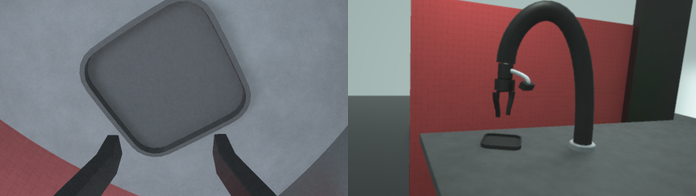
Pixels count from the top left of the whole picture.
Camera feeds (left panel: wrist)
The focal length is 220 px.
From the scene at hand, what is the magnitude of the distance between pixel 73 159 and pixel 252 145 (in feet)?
0.74

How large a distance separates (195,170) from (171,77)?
5.04 inches

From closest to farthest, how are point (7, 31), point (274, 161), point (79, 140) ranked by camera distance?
1. point (7, 31)
2. point (79, 140)
3. point (274, 161)

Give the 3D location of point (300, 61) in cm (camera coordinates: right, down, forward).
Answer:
(13.5, -3.9, 20.4)

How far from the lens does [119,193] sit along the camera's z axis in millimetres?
669

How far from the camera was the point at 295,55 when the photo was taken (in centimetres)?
20.1

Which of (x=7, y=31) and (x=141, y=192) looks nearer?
(x=7, y=31)

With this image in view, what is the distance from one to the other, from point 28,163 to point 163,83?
1.896 ft

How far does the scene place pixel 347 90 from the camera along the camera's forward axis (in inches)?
8.67

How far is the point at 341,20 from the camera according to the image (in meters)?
0.18

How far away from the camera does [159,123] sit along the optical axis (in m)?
0.23

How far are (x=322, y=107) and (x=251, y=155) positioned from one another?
4.42 inches

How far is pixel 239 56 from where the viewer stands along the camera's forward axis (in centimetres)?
20.1

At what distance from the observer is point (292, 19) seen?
18.5cm

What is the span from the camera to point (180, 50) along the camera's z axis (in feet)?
0.64

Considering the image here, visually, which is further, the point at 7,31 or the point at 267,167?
the point at 267,167

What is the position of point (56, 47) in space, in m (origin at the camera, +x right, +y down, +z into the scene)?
(-0.118, -0.049, 0.191)
